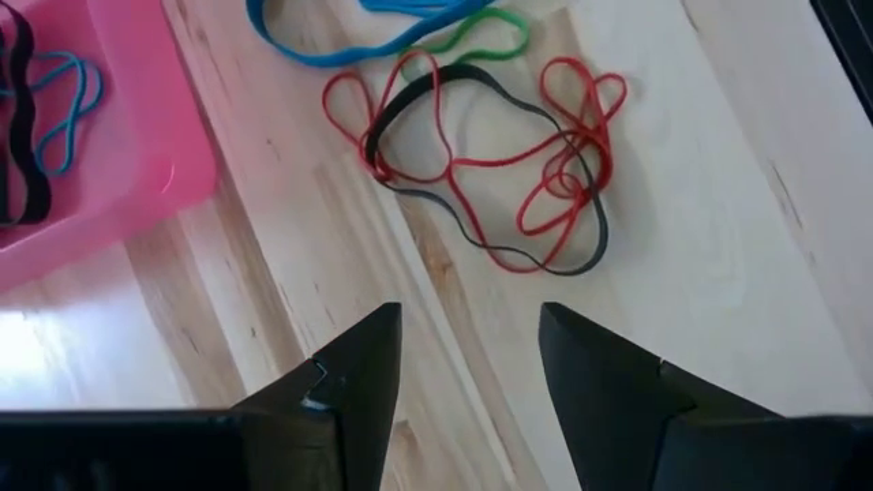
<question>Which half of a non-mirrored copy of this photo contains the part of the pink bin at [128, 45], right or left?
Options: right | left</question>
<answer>left</answer>
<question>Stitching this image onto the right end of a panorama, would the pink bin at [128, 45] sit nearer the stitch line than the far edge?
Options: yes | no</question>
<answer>yes</answer>
